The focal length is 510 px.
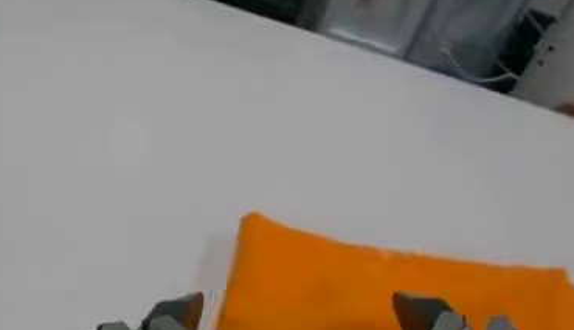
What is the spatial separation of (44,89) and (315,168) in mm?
217

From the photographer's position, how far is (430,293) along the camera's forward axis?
335 millimetres

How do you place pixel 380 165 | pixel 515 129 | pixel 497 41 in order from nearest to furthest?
pixel 380 165
pixel 515 129
pixel 497 41

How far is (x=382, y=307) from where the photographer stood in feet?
1.017

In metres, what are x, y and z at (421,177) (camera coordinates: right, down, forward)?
(0.119, 0.011, 0.459)

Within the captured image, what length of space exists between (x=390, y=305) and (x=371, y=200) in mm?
111

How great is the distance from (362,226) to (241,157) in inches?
4.18

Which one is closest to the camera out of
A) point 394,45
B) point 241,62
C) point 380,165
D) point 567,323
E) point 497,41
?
point 567,323

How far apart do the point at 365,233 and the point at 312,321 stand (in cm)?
10.2

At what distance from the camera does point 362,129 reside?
0.489 m

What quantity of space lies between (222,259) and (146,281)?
0.163ft

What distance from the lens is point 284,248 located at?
321 millimetres

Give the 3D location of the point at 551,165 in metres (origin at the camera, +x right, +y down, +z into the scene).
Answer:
(0.290, 0.000, 0.565)

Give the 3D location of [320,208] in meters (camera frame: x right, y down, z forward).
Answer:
(0.024, 0.032, 0.378)

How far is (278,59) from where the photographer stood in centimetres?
54.9

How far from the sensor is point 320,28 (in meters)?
1.611

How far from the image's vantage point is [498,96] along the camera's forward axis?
0.670 meters

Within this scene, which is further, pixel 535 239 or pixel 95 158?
pixel 535 239

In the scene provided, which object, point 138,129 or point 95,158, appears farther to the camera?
point 138,129

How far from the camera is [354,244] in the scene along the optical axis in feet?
1.130

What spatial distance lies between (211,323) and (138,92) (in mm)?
223

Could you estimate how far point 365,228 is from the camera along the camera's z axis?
376mm

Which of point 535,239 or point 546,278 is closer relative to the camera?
point 546,278
